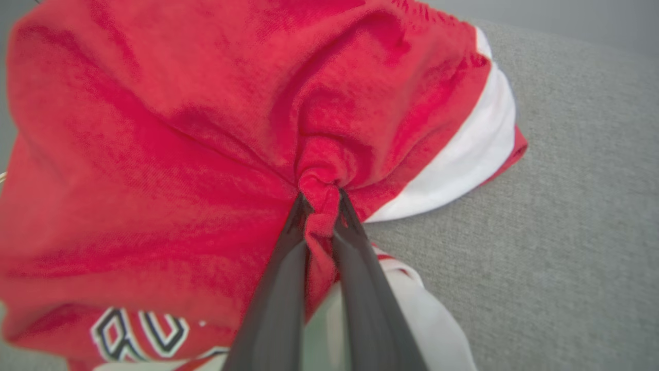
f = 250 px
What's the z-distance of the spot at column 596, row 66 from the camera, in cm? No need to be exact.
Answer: About 15 cm
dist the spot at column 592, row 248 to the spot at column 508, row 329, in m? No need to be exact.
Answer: About 0.05 m
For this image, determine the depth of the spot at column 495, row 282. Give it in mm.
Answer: About 102 mm
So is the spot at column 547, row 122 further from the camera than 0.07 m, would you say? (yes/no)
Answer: Yes
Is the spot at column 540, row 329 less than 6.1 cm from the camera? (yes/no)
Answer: No
